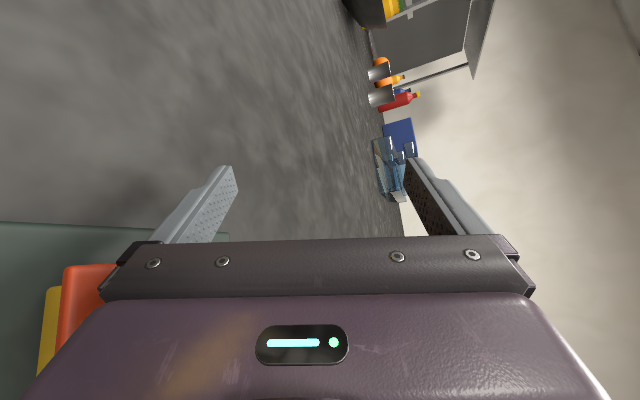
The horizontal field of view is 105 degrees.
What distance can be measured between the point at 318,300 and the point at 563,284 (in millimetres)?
3054

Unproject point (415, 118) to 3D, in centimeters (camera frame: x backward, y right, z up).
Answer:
(-287.6, 110.3, 94.1)

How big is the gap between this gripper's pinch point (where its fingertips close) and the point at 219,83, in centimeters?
15.7

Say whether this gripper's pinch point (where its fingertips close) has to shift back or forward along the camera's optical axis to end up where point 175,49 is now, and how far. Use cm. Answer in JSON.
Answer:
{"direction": "forward", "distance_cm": 3.6}

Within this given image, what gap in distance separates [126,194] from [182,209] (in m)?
0.056

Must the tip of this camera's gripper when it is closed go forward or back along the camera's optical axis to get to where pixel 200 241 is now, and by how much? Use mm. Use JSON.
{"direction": "back", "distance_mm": 45}

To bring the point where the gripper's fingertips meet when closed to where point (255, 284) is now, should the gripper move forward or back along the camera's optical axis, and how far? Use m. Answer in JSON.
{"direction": "back", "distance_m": 0.098}

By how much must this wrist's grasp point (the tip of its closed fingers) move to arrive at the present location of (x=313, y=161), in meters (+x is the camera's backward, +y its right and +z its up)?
(-0.269, -0.010, 0.050)

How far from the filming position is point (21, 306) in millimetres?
96

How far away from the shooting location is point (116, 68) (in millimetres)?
154

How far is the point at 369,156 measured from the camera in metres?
1.012

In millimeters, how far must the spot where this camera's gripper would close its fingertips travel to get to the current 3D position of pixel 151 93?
130

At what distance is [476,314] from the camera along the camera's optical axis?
0.055 meters

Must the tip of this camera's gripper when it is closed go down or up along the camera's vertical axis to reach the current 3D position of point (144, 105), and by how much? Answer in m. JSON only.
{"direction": "up", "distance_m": 0.047}

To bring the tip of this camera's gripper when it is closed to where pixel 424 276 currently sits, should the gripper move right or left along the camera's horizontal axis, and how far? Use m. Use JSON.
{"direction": "right", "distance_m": 0.028}

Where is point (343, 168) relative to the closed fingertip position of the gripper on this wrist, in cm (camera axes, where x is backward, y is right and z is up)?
(-44.3, 5.8, 6.0)

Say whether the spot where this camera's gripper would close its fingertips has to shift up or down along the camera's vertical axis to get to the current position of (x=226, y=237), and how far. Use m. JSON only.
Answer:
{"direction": "down", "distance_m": 0.046}

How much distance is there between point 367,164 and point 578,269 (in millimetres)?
2471

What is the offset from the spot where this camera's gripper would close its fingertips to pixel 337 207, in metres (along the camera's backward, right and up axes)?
(-0.345, 0.037, -0.032)

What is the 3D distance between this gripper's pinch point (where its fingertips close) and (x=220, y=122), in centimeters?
12.8
